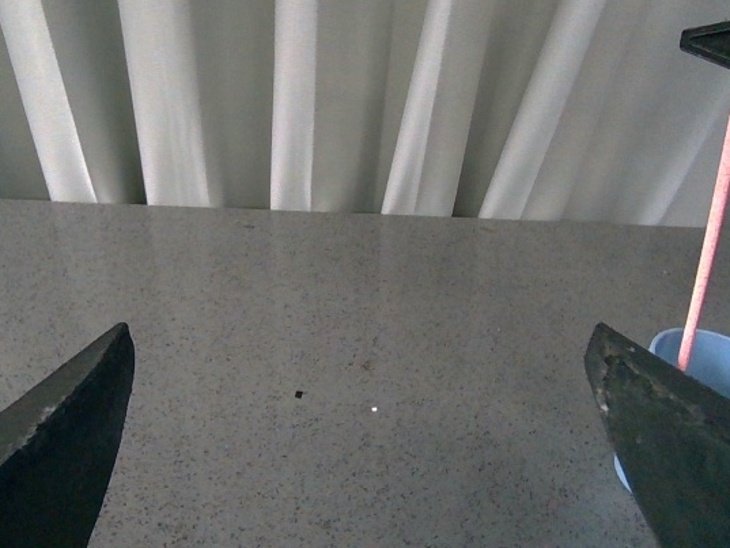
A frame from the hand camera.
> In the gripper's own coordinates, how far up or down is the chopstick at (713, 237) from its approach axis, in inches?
It's 3.0in down.
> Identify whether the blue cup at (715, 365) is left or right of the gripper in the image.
Hmm, right.
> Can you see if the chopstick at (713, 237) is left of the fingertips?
no
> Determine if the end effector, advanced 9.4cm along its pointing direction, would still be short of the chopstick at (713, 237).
yes
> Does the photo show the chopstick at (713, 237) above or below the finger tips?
In the photo, the chopstick at (713, 237) is above the finger tips.
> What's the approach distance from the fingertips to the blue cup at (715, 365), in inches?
Roughly 7.0in.
